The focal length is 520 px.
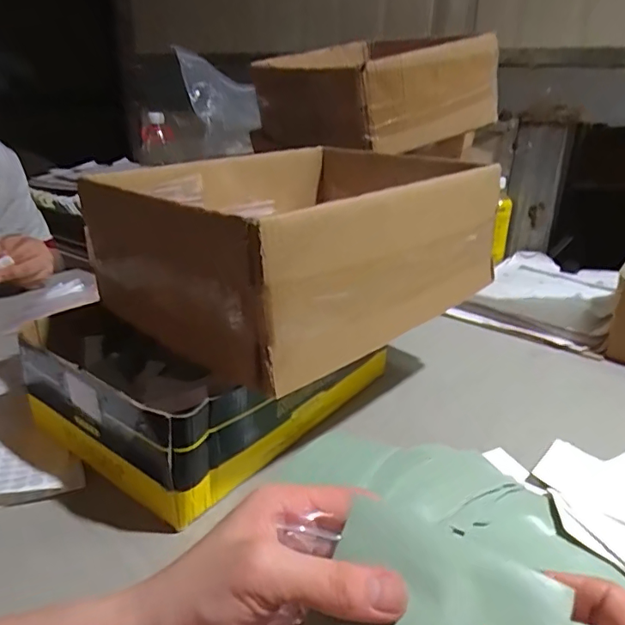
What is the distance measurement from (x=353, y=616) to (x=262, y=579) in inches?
1.71

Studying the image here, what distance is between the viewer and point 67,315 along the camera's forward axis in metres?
0.49

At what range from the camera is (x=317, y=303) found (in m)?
0.36

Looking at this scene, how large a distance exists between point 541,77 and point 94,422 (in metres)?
0.87

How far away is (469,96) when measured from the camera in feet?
2.43

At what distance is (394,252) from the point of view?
0.40m

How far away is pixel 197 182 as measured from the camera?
21.24 inches

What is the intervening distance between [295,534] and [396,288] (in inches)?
8.43

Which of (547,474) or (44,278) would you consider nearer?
(547,474)

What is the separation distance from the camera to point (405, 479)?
0.41 meters

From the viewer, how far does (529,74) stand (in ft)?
2.88

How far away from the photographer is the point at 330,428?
1.624 feet

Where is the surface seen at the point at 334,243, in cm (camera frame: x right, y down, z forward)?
(1.5, -4.7, 35.5)

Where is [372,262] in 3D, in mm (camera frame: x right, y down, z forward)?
(44, -37, 385)

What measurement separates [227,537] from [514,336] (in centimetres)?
55.2

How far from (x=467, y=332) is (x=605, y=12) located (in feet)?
1.84

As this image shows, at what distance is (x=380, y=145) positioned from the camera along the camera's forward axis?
703 millimetres

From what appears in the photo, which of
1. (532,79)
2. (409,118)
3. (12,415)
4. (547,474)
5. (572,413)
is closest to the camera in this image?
(547,474)

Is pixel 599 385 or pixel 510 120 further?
pixel 510 120

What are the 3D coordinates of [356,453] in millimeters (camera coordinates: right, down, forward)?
(37, 119, 439)

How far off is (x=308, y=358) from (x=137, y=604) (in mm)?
182

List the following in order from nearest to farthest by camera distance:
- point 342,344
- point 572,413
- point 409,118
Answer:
point 342,344 < point 572,413 < point 409,118
